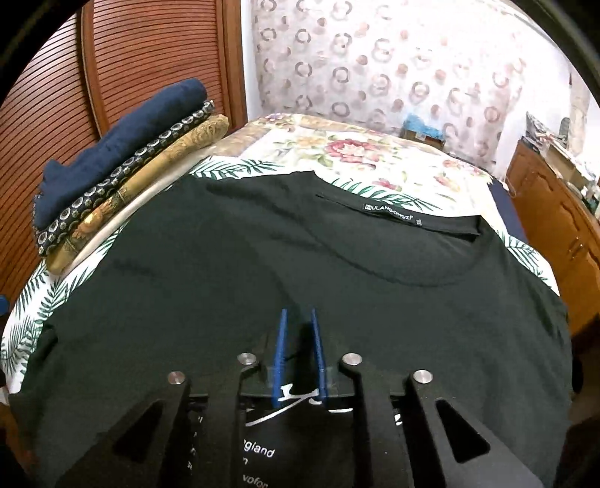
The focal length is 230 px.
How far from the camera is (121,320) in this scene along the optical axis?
141 millimetres

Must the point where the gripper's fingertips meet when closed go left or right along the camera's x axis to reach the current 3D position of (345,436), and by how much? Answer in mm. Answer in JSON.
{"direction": "right", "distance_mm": 25}

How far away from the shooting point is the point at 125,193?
218mm

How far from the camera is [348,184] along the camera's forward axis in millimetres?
255

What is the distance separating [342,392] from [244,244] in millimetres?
151

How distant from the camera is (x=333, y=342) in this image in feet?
0.290

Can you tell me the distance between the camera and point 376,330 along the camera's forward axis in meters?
0.144

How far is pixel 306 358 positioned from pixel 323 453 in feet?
0.199

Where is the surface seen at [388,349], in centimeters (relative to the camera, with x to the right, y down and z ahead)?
(5.7, 5.9, 13.5)

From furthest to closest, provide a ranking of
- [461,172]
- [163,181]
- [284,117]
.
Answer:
1. [284,117]
2. [461,172]
3. [163,181]

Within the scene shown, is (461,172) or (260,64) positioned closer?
(461,172)

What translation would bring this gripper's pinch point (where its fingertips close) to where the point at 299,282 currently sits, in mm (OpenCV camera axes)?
(-1, -19, 40)

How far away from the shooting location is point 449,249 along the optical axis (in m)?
0.187

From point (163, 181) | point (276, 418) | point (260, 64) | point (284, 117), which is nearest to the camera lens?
point (276, 418)

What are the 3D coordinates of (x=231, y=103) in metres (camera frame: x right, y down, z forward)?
(-0.379, -0.856, 1.048)

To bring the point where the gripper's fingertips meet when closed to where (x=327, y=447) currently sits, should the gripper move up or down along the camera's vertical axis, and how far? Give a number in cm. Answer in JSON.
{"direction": "down", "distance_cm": 6.8}

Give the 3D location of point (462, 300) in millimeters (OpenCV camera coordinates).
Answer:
(132, 34, 153)

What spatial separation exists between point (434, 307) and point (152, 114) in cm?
37.3

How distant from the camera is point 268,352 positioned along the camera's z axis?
3.32 inches

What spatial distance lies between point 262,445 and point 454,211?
85.5 centimetres

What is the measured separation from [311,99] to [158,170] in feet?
6.189

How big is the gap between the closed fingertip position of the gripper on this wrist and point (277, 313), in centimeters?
2.8

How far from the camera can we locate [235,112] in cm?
110.4

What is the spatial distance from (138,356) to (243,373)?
11.4cm

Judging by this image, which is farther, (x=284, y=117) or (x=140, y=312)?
(x=284, y=117)

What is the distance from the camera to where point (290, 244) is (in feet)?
0.633

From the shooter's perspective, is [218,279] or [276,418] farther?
[218,279]
